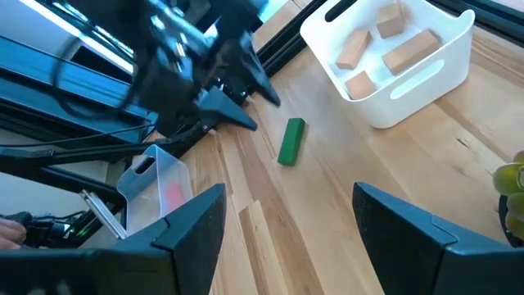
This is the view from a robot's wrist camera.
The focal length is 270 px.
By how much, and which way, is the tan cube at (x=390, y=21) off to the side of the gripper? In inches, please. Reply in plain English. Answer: 6.3 inches right, roughly.
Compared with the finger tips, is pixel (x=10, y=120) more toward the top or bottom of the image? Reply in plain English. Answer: Pixel (x=10, y=120) is nearer the top of the image than the finger tips.
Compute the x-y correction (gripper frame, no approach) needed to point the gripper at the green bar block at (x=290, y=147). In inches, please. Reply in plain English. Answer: To line the gripper up with the green bar block at (x=290, y=147) in its own frame, it should move 0.9 inches right and 3.4 inches down.
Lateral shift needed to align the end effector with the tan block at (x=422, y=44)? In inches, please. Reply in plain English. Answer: Something like 7.3 inches right.
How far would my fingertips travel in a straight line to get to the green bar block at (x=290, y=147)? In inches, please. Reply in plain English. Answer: Around 11.6 inches to the green bar block at (x=290, y=147).
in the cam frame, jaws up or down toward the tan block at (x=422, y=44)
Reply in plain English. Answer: Needs to go up.
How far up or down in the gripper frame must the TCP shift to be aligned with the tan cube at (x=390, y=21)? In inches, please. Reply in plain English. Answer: Jog 3.6 inches up.
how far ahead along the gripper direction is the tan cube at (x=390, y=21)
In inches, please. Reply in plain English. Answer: 12.3 inches.
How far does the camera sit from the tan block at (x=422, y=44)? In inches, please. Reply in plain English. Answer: The depth is 13.1 inches.
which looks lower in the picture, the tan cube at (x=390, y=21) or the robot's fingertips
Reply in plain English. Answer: The robot's fingertips are lower in the picture.
